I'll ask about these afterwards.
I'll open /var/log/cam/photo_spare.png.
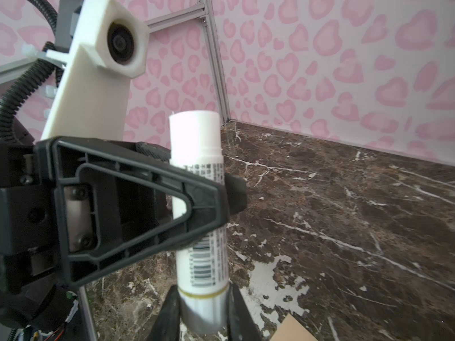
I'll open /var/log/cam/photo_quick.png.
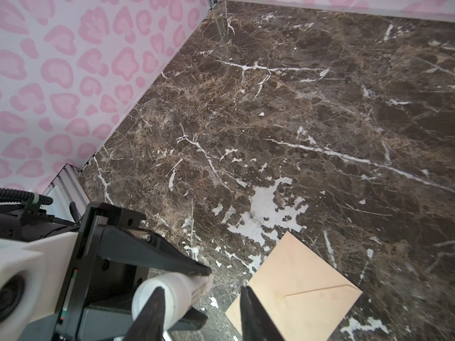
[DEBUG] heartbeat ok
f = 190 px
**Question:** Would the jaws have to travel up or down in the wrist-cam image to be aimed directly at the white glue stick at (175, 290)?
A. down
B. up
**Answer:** A. down

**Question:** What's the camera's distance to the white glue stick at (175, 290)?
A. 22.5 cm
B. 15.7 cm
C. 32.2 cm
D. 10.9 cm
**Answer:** D. 10.9 cm

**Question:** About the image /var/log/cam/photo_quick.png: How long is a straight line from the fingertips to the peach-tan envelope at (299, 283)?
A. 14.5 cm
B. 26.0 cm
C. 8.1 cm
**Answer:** B. 26.0 cm

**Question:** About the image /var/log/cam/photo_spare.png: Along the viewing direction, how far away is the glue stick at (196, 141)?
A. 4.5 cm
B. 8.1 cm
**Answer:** B. 8.1 cm

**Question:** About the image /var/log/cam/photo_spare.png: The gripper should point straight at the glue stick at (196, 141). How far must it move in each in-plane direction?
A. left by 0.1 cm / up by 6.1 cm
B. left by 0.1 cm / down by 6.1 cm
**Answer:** A. left by 0.1 cm / up by 6.1 cm

